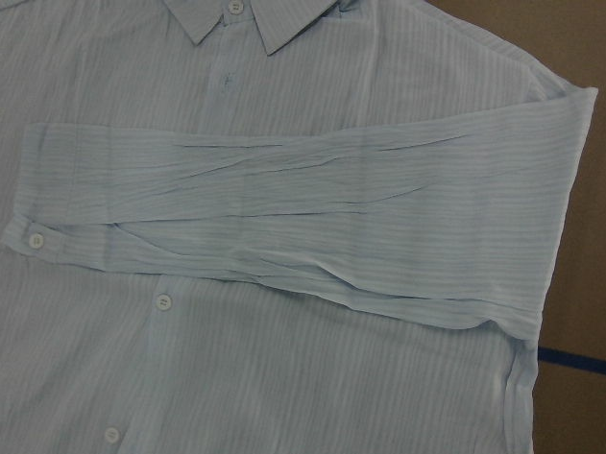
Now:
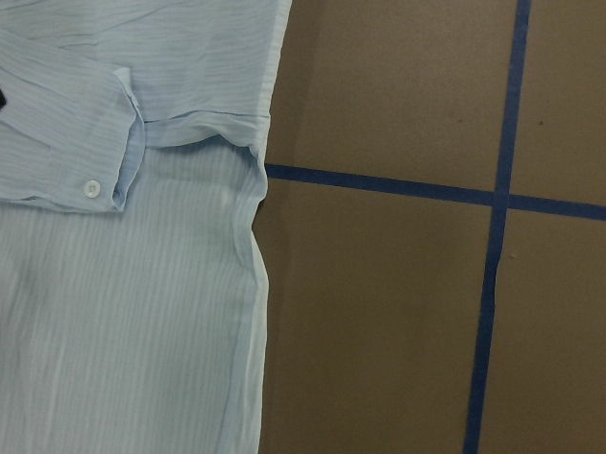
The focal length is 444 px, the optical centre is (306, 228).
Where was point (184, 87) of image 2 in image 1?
[455, 268]
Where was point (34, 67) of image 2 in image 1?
[305, 231]
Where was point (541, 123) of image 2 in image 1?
out of view
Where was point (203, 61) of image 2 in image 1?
[474, 244]
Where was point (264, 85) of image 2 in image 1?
[546, 283]
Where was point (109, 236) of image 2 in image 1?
[372, 405]
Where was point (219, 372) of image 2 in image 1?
out of view
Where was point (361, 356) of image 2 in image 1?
out of view
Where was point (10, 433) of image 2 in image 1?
out of view
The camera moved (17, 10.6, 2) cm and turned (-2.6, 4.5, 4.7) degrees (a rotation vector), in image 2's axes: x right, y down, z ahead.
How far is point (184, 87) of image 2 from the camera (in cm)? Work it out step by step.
Match in image 1: (455, 268)
Lens distortion: small
With the camera's turn undone = (455, 268) rotated by (2.6, -4.5, -4.7) degrees = (419, 236)
Parallax in x = 419 − 184 = 235 px
Pixels from centre = 419 − 306 = 113 px
Depth = (focal length × move right − pixels from centre × move ahead) ÷ parallax = (444 × 17 − 113 × 2) ÷ 235 = (7548 − 226) ÷ 235 = 7322 ÷ 235 = 31.2 cm
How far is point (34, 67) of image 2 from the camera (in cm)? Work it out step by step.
Match in image 1: (305, 231)
Lens distortion: small
With the camera's turn undone = (305, 231) rotated by (2.6, -4.5, -4.7) degrees = (269, 212)
Parallax in x = 269 − 34 = 235 px
Pixels from centre = 269 − 306 = -37 px
Depth = (focal length × move right − pixels from centre × move ahead) ÷ parallax = (444 × 17 − (-37) × 2) ÷ 235 = (7548 − (-74)) ÷ 235 = 7622 ÷ 235 = 32.4 cm
